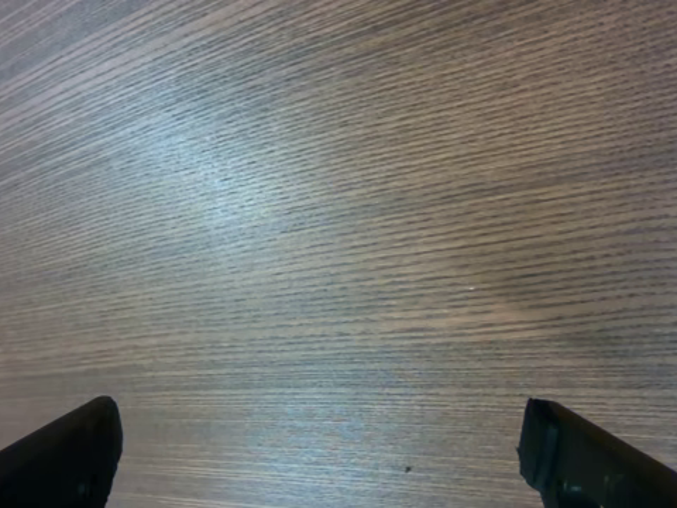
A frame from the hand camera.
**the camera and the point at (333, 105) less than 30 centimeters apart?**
Yes

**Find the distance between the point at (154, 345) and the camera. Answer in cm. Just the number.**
22.5

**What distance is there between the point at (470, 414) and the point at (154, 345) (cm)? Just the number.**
15.1

